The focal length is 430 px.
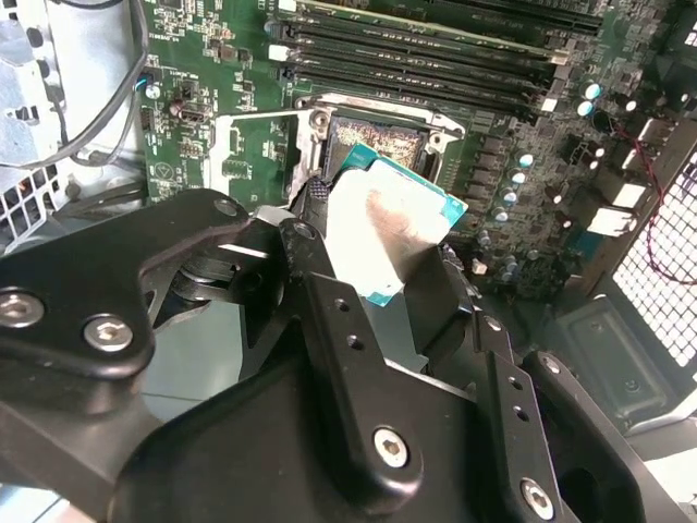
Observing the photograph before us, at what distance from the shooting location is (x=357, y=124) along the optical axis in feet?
0.840

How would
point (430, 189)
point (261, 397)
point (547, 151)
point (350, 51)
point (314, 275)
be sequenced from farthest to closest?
point (547, 151)
point (350, 51)
point (430, 189)
point (314, 275)
point (261, 397)

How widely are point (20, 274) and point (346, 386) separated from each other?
0.168 feet

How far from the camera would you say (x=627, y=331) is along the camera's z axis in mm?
250

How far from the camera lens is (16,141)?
185mm

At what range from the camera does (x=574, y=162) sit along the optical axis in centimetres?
26.2

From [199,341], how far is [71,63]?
0.183m

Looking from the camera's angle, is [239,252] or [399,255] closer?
[239,252]

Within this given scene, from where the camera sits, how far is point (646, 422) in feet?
0.682

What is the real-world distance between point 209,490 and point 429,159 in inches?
9.71

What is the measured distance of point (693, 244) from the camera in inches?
8.64

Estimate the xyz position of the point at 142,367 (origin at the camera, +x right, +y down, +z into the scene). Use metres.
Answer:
(-0.029, 0.015, 0.061)

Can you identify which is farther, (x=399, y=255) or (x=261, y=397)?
(x=399, y=255)

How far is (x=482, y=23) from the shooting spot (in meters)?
0.226

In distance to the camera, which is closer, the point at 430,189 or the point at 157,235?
the point at 157,235

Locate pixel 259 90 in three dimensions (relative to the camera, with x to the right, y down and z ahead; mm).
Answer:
(-50, -98, 250)

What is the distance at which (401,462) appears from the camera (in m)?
0.061

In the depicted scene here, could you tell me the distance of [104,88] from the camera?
26.3 centimetres

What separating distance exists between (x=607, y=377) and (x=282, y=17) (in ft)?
0.857

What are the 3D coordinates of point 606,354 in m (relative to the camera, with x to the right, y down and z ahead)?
(0.150, 0.055, 0.247)

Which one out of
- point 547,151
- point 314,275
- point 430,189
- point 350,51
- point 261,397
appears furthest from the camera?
point 547,151

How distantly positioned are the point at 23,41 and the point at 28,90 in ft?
0.083

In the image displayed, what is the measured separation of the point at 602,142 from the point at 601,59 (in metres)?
0.049
